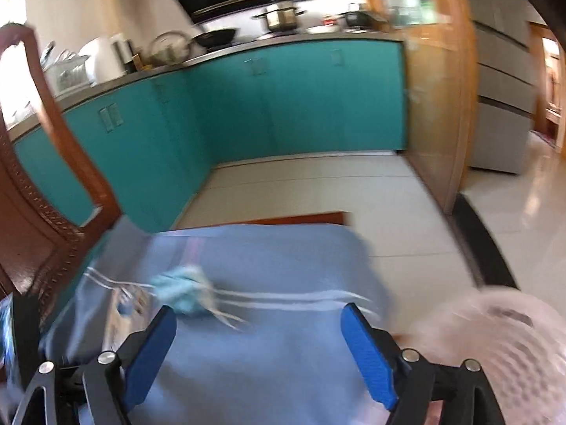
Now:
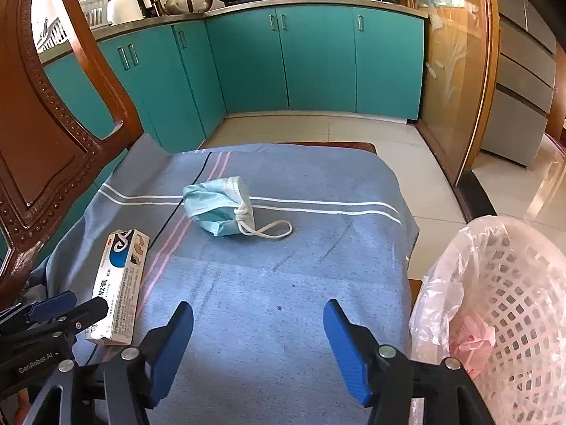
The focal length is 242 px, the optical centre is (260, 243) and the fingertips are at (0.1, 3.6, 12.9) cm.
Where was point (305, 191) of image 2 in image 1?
[268, 282]
